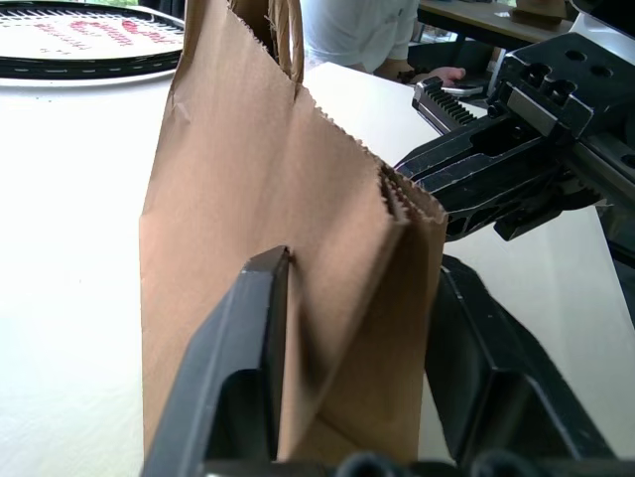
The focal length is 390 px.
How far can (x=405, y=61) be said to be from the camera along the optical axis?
993 millimetres

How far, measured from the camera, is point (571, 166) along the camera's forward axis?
0.121 meters

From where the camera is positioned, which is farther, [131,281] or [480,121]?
[131,281]

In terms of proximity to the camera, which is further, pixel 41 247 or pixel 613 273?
pixel 613 273

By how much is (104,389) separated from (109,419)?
0.014 metres

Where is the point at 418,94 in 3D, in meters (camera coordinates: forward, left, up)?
(0.191, -0.048, 0.070)

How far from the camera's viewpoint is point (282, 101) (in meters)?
0.105

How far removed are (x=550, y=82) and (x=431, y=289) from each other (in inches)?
3.47

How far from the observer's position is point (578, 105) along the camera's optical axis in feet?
0.371

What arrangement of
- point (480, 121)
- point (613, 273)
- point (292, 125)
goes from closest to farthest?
point (292, 125) < point (480, 121) < point (613, 273)

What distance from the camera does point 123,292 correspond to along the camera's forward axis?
7.90 inches

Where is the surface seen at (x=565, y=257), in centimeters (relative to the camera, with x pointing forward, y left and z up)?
(30.0, -18.9, -1.5)

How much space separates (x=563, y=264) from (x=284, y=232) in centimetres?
27.0

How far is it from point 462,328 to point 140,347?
156 mm

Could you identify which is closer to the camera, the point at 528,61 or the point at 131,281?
the point at 528,61

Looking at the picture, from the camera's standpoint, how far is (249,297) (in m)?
0.071

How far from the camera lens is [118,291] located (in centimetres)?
20.1

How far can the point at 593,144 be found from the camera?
11.4 cm

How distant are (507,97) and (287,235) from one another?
0.089m

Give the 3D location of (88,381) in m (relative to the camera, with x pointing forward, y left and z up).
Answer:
(0.163, 0.097, -0.060)

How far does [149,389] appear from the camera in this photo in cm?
16.1

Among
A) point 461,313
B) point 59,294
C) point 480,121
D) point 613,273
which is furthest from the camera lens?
point 613,273

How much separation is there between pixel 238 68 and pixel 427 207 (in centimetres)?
9.0
